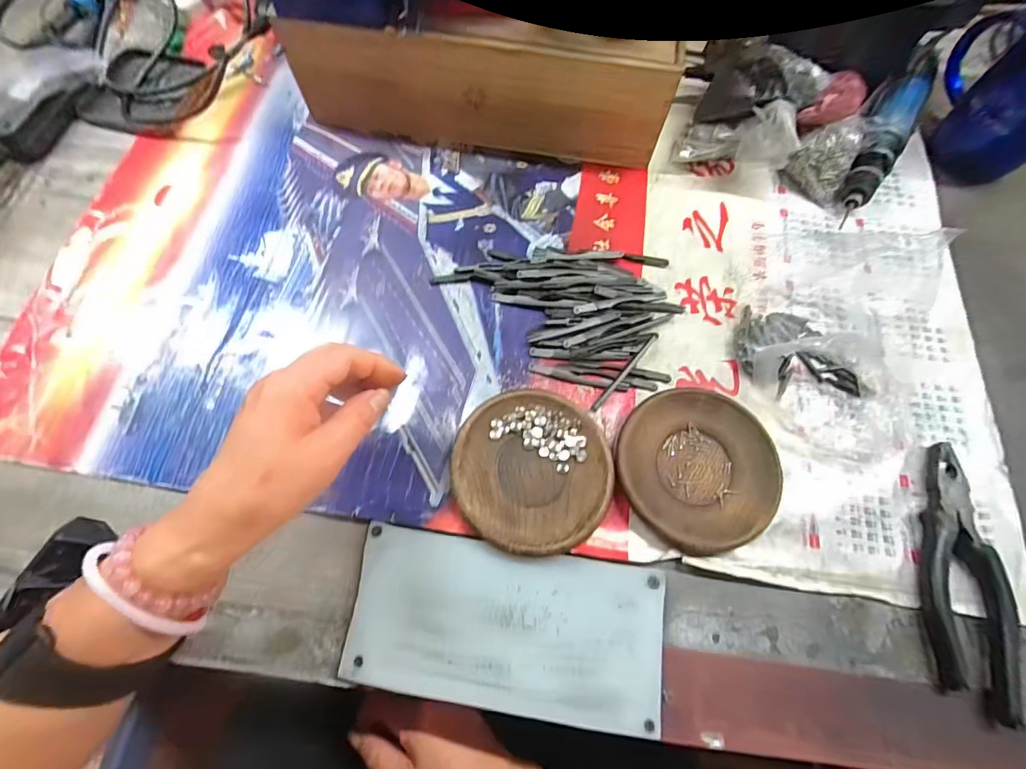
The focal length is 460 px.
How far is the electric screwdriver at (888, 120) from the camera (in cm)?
45.1
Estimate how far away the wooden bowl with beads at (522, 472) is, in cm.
33.0
